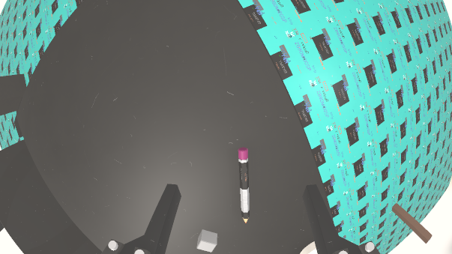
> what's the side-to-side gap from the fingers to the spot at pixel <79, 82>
left by 22 cm
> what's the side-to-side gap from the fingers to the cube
left by 5 cm
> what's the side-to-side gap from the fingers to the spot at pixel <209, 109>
left by 3 cm
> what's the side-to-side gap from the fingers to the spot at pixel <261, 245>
right by 4 cm
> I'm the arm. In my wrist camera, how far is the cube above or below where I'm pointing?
down by 16 cm
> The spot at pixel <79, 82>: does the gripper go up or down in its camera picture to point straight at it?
up
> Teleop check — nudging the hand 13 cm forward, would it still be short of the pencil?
no
